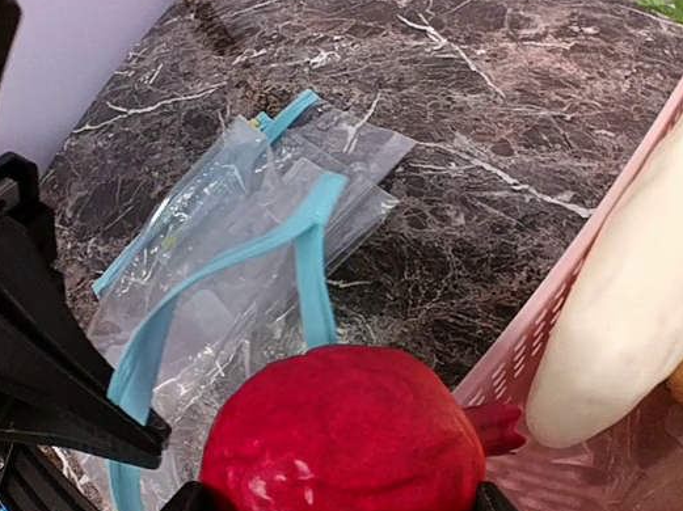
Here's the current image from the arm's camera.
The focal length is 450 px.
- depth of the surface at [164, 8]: 71.5cm
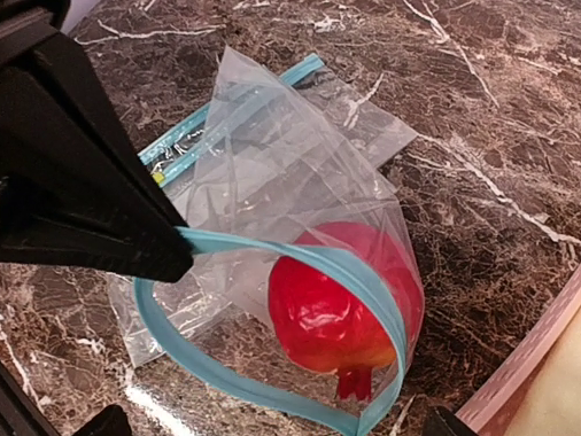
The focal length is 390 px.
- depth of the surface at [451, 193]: 27.5cm
